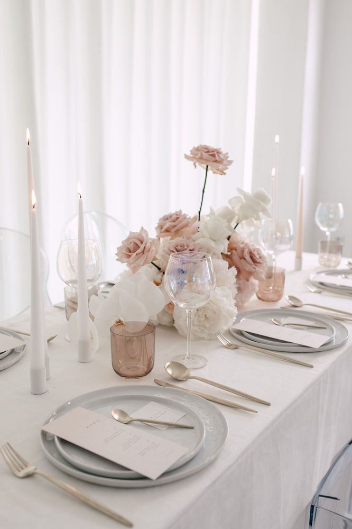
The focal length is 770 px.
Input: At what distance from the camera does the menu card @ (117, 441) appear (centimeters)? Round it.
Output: 106 centimeters
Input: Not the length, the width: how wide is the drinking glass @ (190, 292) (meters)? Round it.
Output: 0.08 meters
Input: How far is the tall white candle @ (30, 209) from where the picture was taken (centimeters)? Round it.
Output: 116 centimeters
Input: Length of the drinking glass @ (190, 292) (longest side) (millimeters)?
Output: 199 millimeters
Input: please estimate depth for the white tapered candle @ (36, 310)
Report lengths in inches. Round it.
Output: 47 inches
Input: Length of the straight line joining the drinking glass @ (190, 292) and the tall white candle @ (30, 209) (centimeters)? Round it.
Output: 32 centimeters
